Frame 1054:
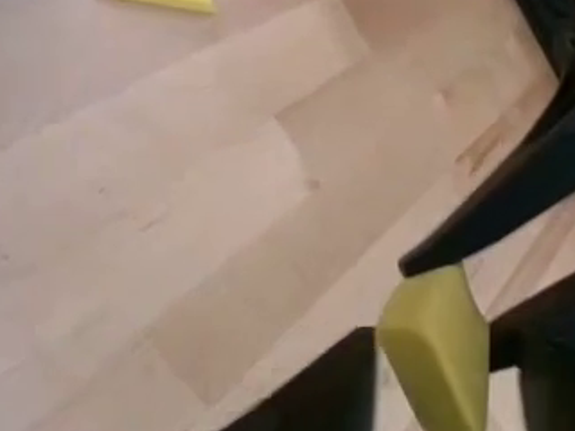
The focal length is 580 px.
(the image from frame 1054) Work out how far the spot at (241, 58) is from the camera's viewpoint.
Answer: approx. 338 mm
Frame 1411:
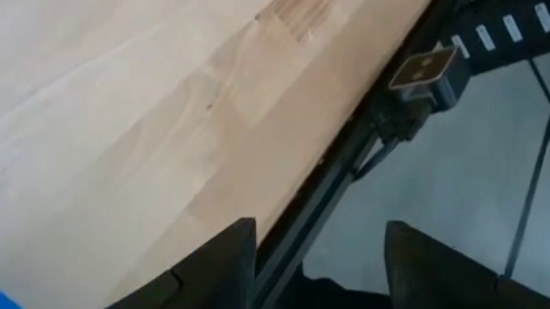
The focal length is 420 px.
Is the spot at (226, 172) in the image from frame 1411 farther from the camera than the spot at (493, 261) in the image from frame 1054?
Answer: no
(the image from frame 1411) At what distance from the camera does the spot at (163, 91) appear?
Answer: approx. 224 mm
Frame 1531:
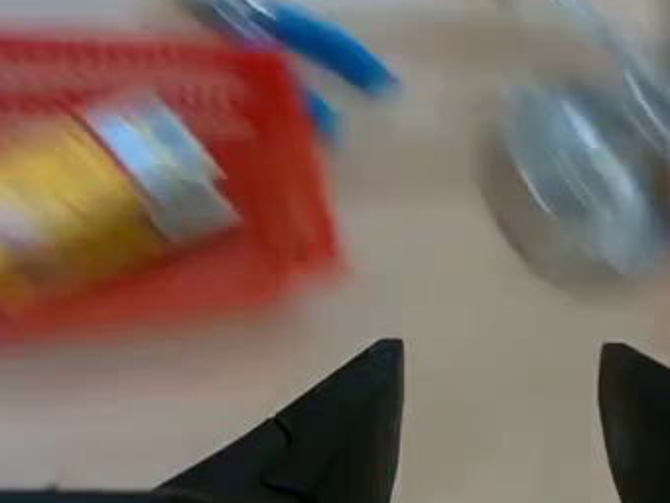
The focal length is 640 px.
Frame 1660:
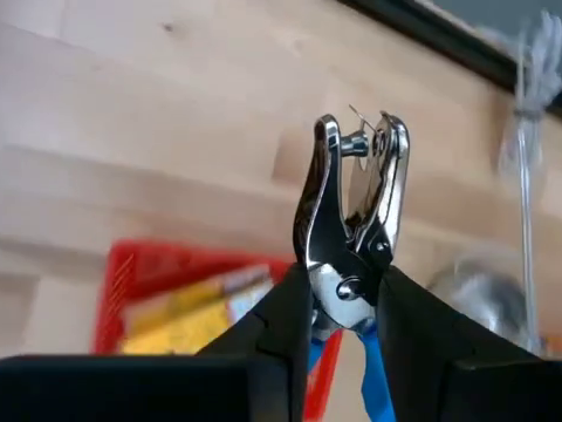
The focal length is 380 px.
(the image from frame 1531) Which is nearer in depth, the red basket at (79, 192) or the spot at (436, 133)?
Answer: the red basket at (79, 192)
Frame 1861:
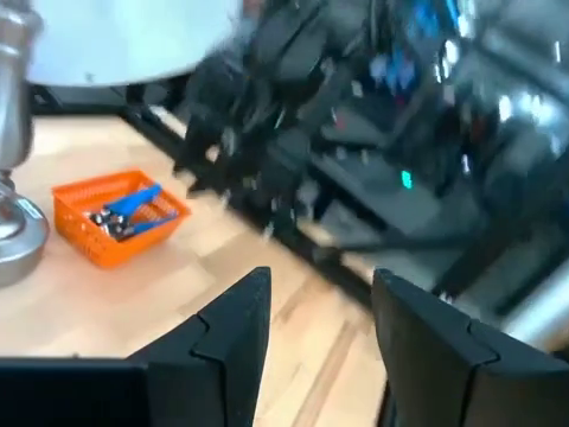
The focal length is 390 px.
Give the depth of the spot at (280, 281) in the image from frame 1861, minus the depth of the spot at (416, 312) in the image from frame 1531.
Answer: 344 mm
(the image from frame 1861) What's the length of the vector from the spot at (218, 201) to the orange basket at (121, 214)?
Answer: approx. 276 mm
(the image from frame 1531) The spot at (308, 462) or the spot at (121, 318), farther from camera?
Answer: the spot at (121, 318)
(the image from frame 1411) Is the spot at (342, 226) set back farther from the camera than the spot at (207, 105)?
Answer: yes
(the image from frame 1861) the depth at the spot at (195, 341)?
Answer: approx. 64 mm
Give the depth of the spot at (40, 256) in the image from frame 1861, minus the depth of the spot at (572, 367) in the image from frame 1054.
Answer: 342 mm
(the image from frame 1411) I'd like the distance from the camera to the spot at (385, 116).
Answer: approx. 310 mm
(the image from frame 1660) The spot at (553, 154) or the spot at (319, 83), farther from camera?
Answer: the spot at (553, 154)
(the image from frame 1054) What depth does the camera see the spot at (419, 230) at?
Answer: approx. 379 mm
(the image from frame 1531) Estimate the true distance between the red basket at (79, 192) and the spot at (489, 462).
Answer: approx. 202 mm
